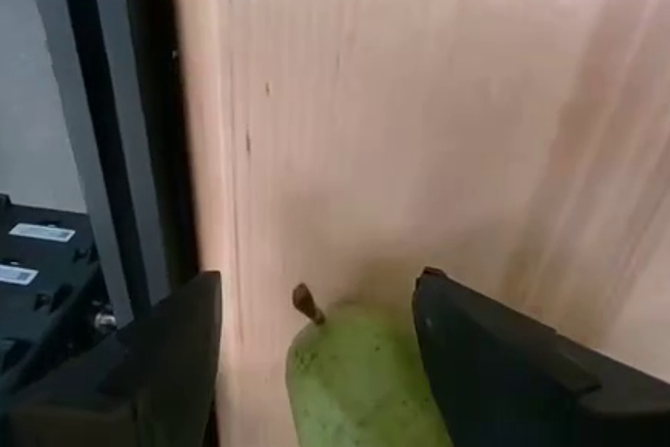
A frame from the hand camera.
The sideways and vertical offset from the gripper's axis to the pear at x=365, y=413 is 0.7 cm to the right and 1.9 cm down.
